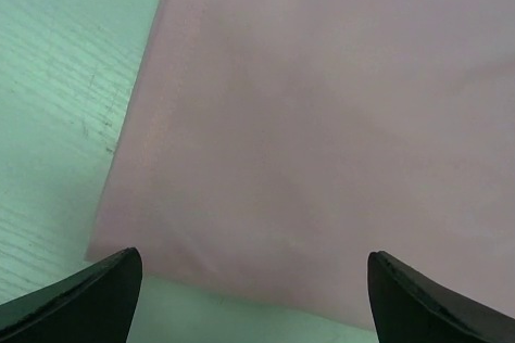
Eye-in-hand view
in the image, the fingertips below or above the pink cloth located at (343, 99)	below
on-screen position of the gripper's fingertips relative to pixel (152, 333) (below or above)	above
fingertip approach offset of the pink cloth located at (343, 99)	10.0 centimetres
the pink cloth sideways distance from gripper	4.2 centimetres to the right
